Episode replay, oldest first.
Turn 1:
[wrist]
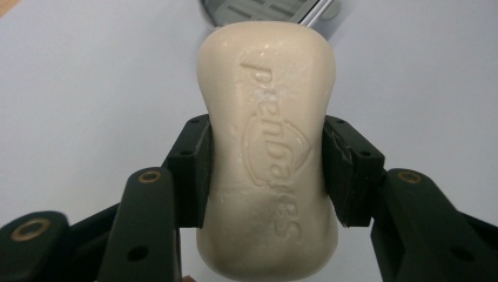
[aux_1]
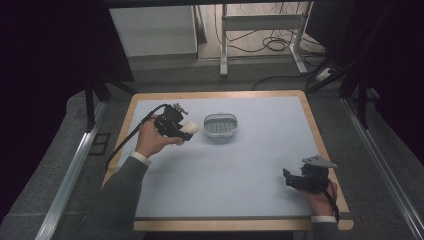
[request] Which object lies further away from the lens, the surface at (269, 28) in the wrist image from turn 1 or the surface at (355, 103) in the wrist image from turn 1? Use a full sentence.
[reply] Out of the surface at (269, 28) in the wrist image from turn 1 and the surface at (355, 103) in the wrist image from turn 1, the one further from the camera is the surface at (355, 103) in the wrist image from turn 1.
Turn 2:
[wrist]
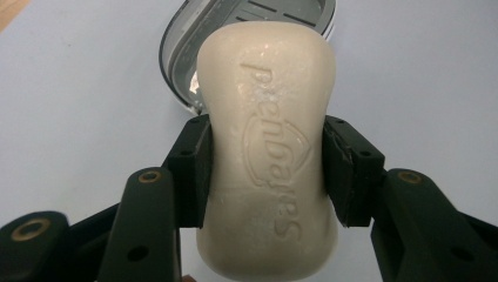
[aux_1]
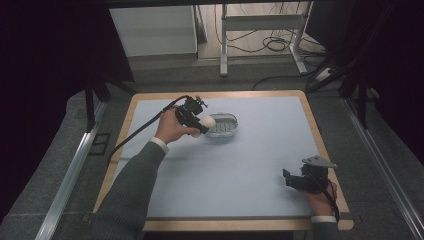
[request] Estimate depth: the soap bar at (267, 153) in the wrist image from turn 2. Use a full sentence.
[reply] Looking through the camera, the soap bar at (267, 153) in the wrist image from turn 2 is about 89 mm away.
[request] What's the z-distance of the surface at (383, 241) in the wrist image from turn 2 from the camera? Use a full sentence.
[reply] The depth of the surface at (383, 241) in the wrist image from turn 2 is 73 mm.
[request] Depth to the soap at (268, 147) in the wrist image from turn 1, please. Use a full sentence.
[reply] The camera sees the soap at (268, 147) in the wrist image from turn 1 at a depth of 89 mm.
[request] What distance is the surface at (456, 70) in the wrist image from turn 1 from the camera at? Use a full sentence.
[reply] Measured from the camera, the surface at (456, 70) in the wrist image from turn 1 is 232 mm away.
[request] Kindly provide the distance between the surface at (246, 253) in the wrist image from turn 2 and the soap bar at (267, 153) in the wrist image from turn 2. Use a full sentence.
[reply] Measured in 3D, the distance from the surface at (246, 253) in the wrist image from turn 2 to the soap bar at (267, 153) in the wrist image from turn 2 is 36 mm.
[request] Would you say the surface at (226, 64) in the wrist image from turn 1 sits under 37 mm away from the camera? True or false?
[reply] false
